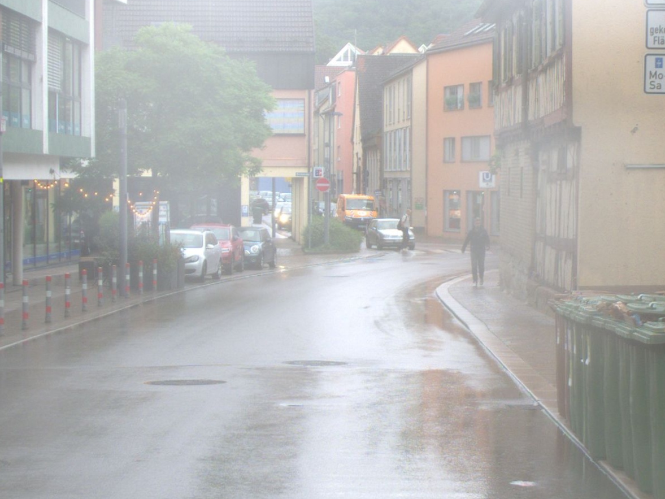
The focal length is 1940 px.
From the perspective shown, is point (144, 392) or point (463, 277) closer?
point (463, 277)

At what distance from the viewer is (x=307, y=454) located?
46.3 feet

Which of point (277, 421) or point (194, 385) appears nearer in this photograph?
point (277, 421)

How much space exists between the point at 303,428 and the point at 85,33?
3018 centimetres

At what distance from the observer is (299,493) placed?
11.8 m

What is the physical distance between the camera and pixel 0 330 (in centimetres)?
3284

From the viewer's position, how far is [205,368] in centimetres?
2228

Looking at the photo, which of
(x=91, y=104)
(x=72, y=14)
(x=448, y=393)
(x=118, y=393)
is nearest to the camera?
(x=448, y=393)

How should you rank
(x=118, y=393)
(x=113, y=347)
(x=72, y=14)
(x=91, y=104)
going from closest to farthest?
(x=118, y=393)
(x=113, y=347)
(x=72, y=14)
(x=91, y=104)

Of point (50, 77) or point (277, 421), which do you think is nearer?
point (277, 421)

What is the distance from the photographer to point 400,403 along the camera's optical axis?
18.8m

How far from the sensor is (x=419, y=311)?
15305 mm

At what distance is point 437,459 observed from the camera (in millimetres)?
15302

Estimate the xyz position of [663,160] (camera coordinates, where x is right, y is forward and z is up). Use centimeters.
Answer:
(514, 3014, 137)

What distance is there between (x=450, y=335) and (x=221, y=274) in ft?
130

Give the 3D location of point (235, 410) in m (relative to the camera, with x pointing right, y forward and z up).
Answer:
(-0.86, 17.24, -1.43)

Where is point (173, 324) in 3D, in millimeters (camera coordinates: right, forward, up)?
(-3968, 48340, -1854)

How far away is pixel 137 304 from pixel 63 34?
19.8ft

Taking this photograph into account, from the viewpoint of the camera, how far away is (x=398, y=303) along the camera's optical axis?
603 inches

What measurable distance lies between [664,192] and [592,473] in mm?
15715

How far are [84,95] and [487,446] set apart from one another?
3199 cm

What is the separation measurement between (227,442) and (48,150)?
26.2 meters

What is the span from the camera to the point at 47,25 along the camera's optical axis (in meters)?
41.3
